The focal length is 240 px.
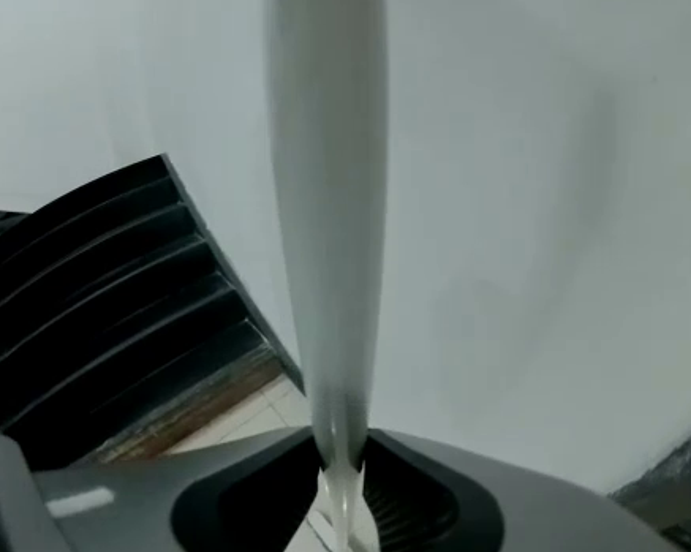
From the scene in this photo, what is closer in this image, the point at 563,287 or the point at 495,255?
the point at 563,287

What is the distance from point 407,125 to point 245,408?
3.074ft

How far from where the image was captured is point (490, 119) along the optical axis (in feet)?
0.525

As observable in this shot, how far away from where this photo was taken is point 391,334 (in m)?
0.341

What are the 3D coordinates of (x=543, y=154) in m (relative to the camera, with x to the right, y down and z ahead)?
(0.145, -0.096, 0.141)

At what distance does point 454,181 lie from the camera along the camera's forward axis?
0.204 m

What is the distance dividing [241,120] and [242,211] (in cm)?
22.3

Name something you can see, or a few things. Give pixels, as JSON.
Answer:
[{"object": "broom", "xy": [326, 147]}]

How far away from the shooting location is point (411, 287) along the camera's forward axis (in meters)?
0.283

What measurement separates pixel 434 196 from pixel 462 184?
31 mm

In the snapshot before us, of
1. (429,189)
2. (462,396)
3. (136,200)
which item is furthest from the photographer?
(136,200)

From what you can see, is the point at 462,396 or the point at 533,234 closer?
the point at 533,234

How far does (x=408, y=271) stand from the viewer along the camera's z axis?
0.279 meters

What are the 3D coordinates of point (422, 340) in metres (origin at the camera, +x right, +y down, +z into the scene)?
(0.103, 0.084, 0.297)

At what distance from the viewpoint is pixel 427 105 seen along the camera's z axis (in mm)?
193

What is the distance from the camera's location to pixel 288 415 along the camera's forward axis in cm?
74.6

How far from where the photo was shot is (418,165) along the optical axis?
0.225m

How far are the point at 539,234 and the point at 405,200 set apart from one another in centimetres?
13.5
